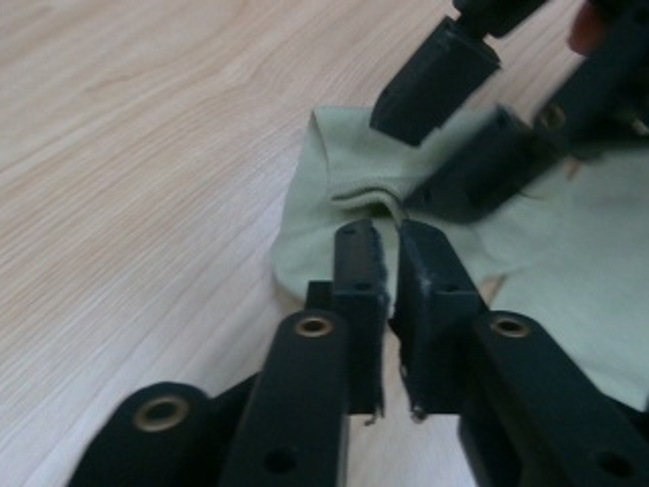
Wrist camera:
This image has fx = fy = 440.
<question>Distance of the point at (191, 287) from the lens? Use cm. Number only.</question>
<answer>15.5</answer>
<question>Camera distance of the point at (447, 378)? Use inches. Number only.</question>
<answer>3.0</answer>
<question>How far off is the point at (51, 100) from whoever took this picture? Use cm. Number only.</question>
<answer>19.3</answer>
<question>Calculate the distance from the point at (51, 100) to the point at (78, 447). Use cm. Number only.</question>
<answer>14.3</answer>
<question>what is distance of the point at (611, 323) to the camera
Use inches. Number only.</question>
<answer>6.1</answer>
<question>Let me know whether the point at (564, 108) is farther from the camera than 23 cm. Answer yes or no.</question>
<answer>no</answer>
